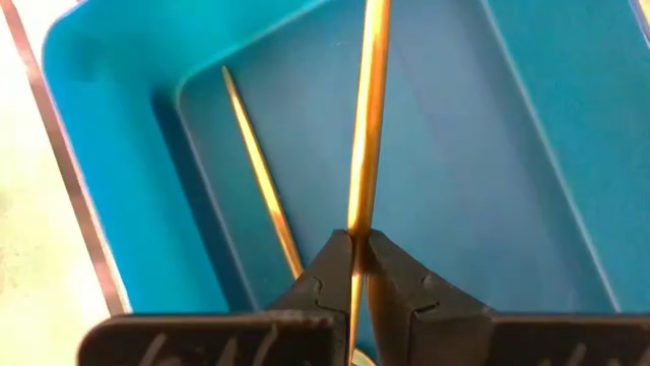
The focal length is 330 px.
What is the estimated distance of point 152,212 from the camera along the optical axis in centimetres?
15.3

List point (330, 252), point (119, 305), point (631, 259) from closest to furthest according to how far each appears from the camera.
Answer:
point (330, 252) < point (631, 259) < point (119, 305)

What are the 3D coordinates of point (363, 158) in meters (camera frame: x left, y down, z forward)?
(-0.010, -0.008, 0.095)

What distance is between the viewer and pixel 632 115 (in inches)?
5.51

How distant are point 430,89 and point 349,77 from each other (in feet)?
0.13

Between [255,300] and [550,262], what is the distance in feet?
0.49

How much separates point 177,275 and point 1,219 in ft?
0.58

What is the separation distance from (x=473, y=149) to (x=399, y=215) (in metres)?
0.05

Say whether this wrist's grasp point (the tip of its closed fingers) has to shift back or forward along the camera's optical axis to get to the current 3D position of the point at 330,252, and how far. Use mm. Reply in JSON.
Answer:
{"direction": "back", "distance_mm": 24}

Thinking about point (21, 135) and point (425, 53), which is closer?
point (425, 53)

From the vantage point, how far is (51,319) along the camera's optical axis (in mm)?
223

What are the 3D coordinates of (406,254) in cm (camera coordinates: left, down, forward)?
(-2.0, 1.8, 8.4)

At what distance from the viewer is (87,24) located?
12.9cm

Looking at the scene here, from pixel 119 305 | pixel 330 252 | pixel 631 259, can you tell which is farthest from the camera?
pixel 119 305

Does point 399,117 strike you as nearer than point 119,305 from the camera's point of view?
Yes

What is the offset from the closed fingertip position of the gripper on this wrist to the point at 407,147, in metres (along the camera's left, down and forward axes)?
(-0.029, -0.038, 0.053)

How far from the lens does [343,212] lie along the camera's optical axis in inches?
6.77

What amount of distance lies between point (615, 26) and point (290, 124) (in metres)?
0.15

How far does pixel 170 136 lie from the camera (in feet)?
0.59

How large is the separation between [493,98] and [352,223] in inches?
4.03

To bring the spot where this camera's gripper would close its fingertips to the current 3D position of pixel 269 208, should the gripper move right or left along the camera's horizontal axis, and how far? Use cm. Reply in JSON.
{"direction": "left", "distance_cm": 4.2}

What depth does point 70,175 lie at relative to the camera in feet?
0.69

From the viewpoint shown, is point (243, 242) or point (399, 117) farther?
point (243, 242)

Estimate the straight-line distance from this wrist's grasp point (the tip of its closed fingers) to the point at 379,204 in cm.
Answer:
6.1

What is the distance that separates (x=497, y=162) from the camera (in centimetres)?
15.4

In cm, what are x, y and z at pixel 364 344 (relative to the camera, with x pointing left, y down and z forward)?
(-1.9, 8.2, 17.1)

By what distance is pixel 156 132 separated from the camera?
174 mm
